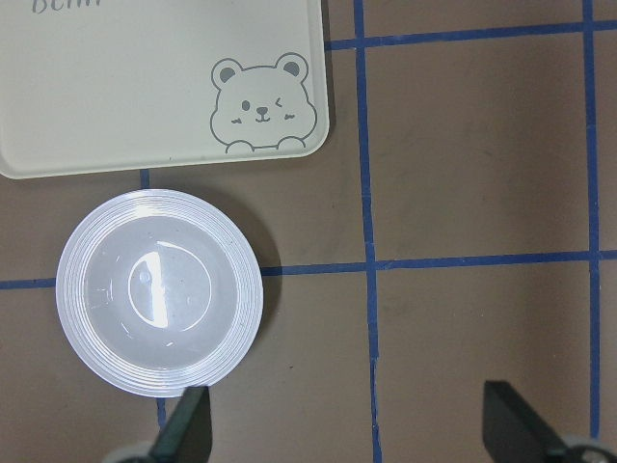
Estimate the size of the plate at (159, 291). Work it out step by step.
Real size: about 22.2 cm
Edges: (159, 190), (159, 396)
Size in pixels = 396 - 190 = 206 px
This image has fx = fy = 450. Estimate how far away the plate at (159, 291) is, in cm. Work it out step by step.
Depth = focal length * real size / size in pixels = 450 * 22.2 / 206 = 48.5 cm
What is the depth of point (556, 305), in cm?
48.5
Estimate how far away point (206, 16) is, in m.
0.483
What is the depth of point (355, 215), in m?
0.491
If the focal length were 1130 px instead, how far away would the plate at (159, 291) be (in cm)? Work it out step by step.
Depth = focal length * real size / size in pixels = 1130 * 22.2 / 206 = 121.8 cm
